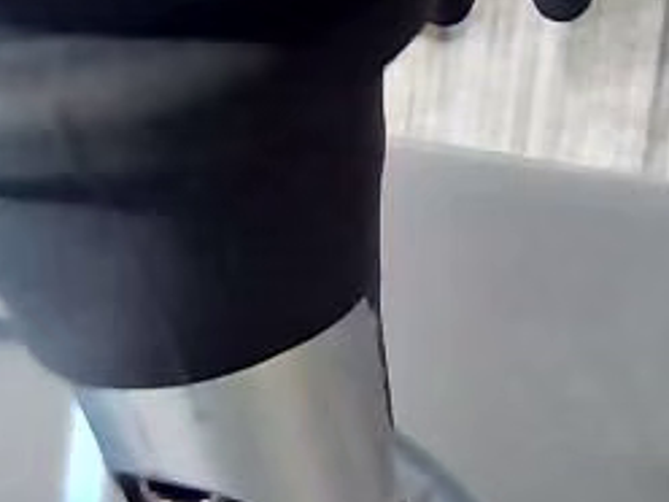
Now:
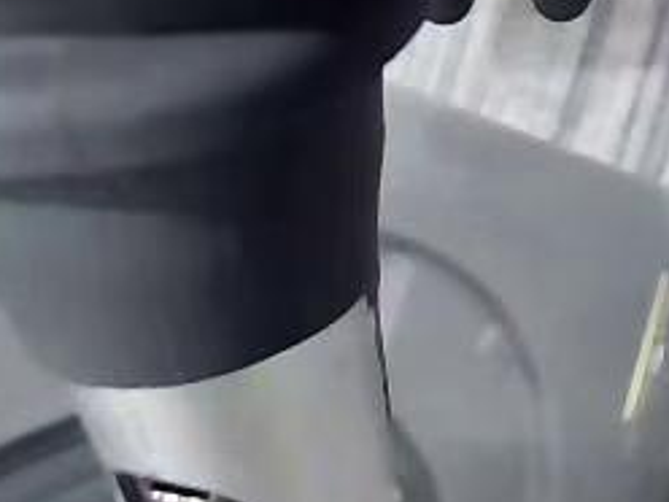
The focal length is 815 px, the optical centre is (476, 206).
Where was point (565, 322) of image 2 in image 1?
[526, 416]
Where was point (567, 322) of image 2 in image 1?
[533, 415]
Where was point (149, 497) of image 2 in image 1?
on the gripper
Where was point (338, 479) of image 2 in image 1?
on the gripper
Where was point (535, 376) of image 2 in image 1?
out of view
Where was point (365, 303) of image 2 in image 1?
on the gripper
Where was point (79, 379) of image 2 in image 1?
on the gripper
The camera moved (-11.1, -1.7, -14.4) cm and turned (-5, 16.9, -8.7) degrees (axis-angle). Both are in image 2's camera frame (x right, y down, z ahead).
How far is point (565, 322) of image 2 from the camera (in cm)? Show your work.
Match in image 1: (526, 416)
Lens distortion: small
Without the rotation = (526, 416) rotated by (5, -16.9, 8.7) degrees = (256, 333)
Parallax in x = 256 - 565 = -309 px
Pixels from centre = 256 - 476 = -220 px
Depth = (focal length × move right - pixels from centre × move ahead) / parallax = (815 × (-11.1) - (-220) × (-14.4)) / (-309) = (-9046.5 - 3168) / (-309) = -12214.5 / (-309) = 39.5 cm
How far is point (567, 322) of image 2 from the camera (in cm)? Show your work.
Match in image 1: (533, 415)
Lens distortion: small
Without the rotation = (533, 415) rotated by (5, -16.9, 8.7) degrees = (264, 333)
Parallax in x = 264 - 567 = -303 px
Pixels from centre = 264 - 476 = -212 px
Depth = (focal length × move right - pixels from centre × move ahead) / parallax = (815 × (-11.1) - (-212) × (-14.4)) / (-303) = (-9046.5 - 3052.8) / (-303) = -12099.3 / (-303) = 39.9 cm
